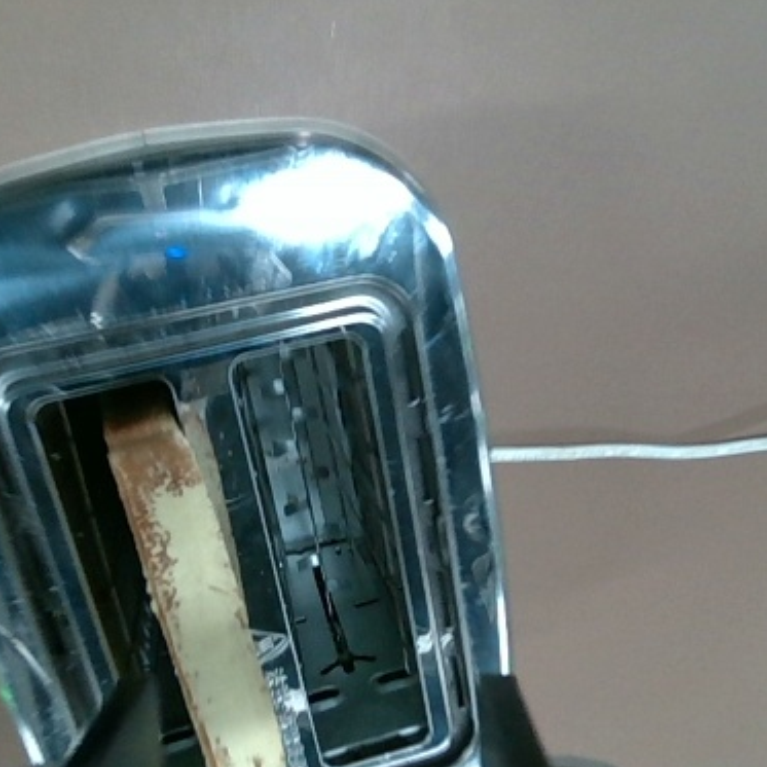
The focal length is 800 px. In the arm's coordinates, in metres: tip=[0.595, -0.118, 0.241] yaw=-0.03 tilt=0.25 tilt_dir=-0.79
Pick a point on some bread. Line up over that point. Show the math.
Bread: pixel (194, 603)
Where the gripper would land: (282, 552)
Error right in the picture ≈ -0.026 m
Error up in the picture ≈ -0.003 m
Picture right, in the arm's axes = (cos(yaw), sin(yaw)) = (cos(-0.03), sin(-0.03)) = (1.000, -0.030)
Picture up, in the arm's axes = (-sin(yaw), cos(yaw)) = (0.030, 1.000)
Move = error right · picture right + error up · picture up = -0.026 · (1.000, -0.030) + (-0.003) · (0.030, 1.000) = (-0.026, -0.002) m
Goal = tip + move = (0.595, -0.118) + (-0.026, -0.002) = (0.569, -0.120) m
Distance to move = √((-0.026)² + (-0.002)²) = 0.026 m
Lined up to begin with (within 0.02 m)? 0.026 ≥ 0.02, so no
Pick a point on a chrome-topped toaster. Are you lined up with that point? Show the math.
Chrome-topped toaster: pixel (181, 231)
Where the gripper would land: (282, 552)
Error right in the picture ≈ -0.022 m
Error up in the picture ≈ 0.092 m
Picture right, in the arm's axes = (cos(yaw), sin(yaw)) = (cos(-0.03), sin(-0.03)) = (1.000, -0.030)
Picture up, in the arm's axes = (-sin(yaw), cos(yaw)) = (0.030, 1.000)
Move = error right · picture right + error up · picture up = -0.022 · (1.000, -0.030) + 0.092 · (0.030, 1.000) = (-0.019, 0.093) m
Goal = tip + move = (0.595, -0.118) + (-0.019, 0.093) = (0.576, -0.025) m
Distance to move = √((-0.019)² + 0.093²) = 0.095 m
Lined up (within 0.02 m)? 0.095 ≥ 0.02, so no
